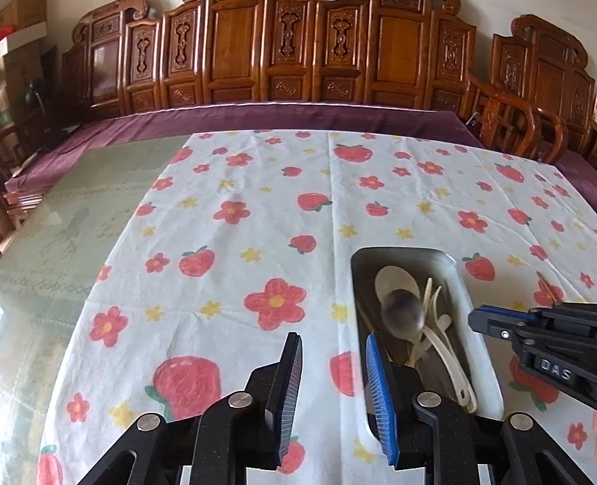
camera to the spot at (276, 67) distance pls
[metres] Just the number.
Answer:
1.165
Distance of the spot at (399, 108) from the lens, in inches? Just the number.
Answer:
46.0
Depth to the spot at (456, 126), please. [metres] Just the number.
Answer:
1.050
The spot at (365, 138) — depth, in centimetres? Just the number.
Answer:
66.5
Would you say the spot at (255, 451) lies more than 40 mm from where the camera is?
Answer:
Yep.
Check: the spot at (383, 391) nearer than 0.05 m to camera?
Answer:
Nope.
